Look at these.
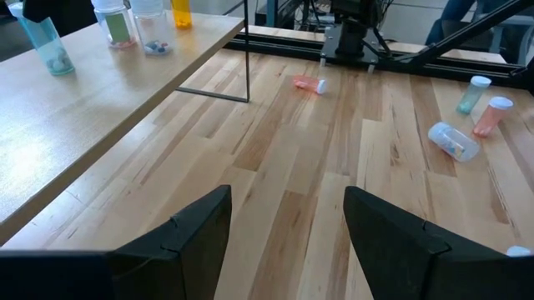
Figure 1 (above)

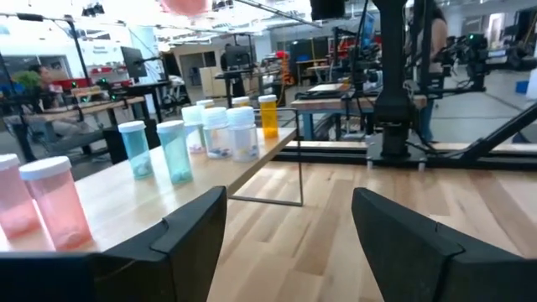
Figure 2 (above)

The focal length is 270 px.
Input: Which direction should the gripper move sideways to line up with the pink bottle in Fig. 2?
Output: left
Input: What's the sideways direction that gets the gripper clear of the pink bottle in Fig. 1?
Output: left
